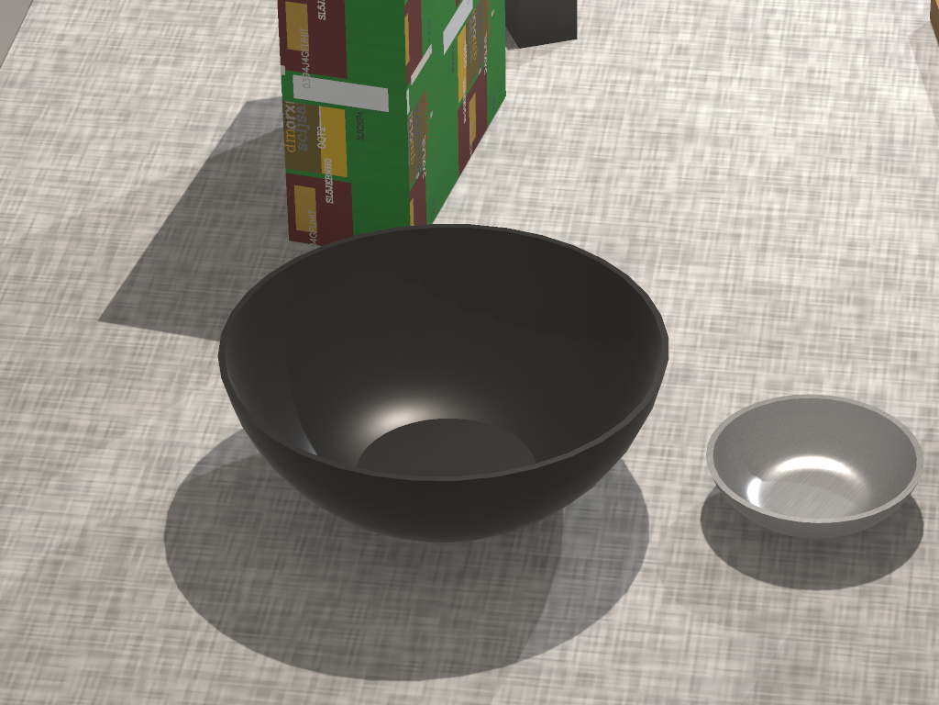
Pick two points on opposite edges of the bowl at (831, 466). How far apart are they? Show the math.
Actual size ≈ 9.2 cm
Edges: (708, 466), (922, 466)
Size in the image = 922 - 708 = 214 px
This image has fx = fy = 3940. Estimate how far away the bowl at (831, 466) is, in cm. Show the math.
Distance = focal length × actual size / size in the image = 3940 × 9.2 / 214 = 169.4 cm
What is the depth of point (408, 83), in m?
1.830
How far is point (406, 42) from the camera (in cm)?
181.7
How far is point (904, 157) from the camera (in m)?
1.953
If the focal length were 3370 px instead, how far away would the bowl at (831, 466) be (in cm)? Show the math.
Distance = focal length × actual size / size in the image = 3370 × 9.2 / 214 = 144.9 cm
